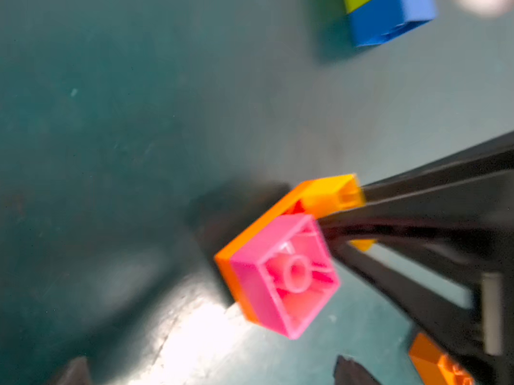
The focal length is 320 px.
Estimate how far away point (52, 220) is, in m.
0.108
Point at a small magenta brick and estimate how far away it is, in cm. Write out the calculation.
Location: (282, 265)
Endpoints: (244, 295), (331, 259)
Apparent size = √((331 - 244)² + (295 - 259)²) = 94 px
Real size ≈ 3.8 cm
Depth = focal length · real size / apparent size = 320 · 3.8 / 94 = 12.9 cm
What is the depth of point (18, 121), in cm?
10.4
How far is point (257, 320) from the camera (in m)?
0.135
